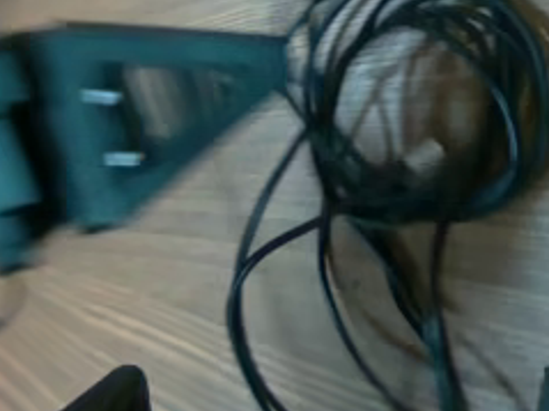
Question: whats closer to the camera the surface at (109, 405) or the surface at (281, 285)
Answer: the surface at (109, 405)

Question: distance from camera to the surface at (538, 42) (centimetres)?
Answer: 23.7 centimetres

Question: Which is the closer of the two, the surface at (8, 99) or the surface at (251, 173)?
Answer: the surface at (8, 99)

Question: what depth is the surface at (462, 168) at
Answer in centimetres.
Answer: 26.2 centimetres

